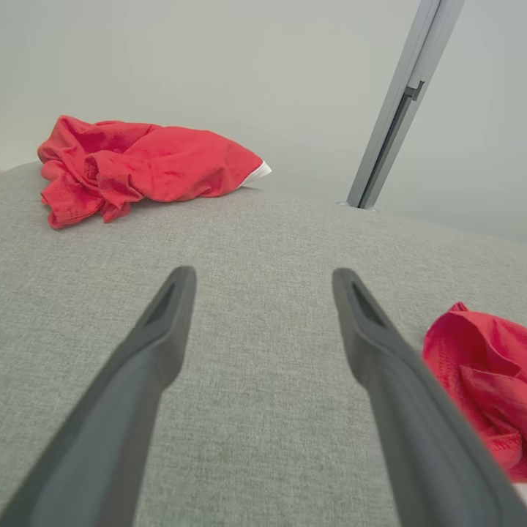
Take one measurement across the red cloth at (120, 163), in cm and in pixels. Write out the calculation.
True size ≈ 22.2 cm
Opposite edges: (42, 174), (243, 147)
Apparent size = sqrt((243 - 42)^2 + (174 - 147)^2) = 203 px
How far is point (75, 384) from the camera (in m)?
0.203
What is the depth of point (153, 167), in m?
0.376
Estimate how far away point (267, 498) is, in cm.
17.5
